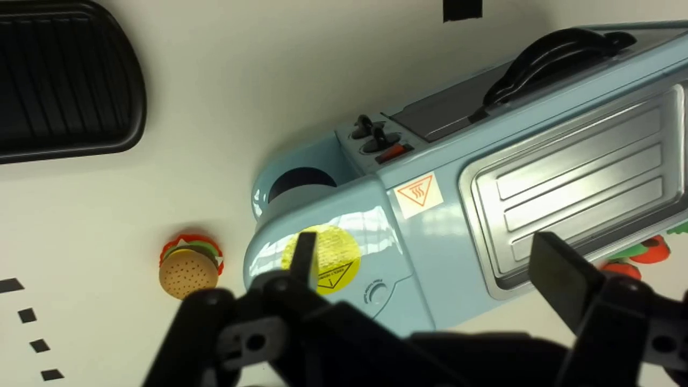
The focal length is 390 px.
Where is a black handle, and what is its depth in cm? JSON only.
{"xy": [572, 46], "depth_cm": 31.6}
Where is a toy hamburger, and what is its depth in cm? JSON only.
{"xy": [192, 265], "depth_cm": 46.3}
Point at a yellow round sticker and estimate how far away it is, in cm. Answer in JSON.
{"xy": [337, 251], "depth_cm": 32.0}
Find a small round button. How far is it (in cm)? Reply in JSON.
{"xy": [378, 292], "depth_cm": 34.0}
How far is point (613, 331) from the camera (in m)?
0.089
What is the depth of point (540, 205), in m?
0.347
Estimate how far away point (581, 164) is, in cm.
33.9
